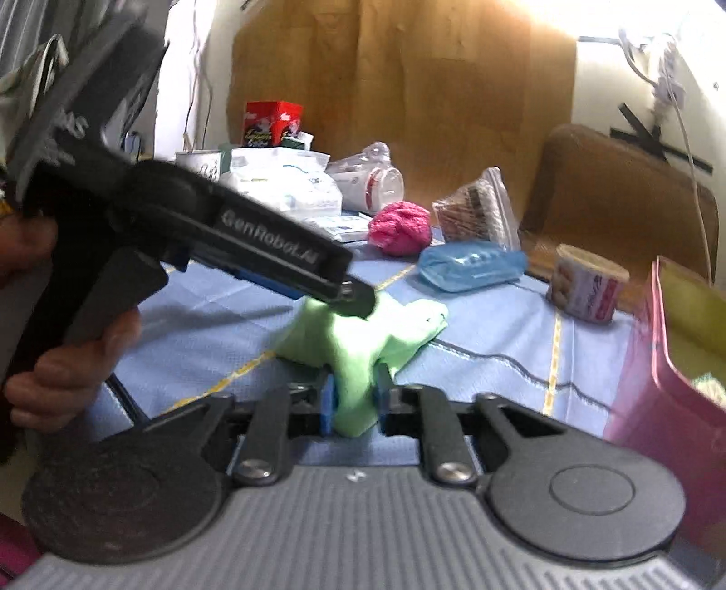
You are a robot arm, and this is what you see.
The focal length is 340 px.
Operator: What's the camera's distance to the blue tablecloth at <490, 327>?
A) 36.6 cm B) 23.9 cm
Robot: B) 23.9 cm
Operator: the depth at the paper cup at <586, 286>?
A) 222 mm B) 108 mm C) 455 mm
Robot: A) 222 mm
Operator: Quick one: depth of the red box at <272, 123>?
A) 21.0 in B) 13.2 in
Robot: A) 21.0 in
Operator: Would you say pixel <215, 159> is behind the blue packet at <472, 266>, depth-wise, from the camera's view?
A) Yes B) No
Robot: A) Yes
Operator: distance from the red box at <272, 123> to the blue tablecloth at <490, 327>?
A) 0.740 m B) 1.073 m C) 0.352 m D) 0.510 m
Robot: D) 0.510 m
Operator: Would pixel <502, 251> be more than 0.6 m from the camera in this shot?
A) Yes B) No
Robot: B) No
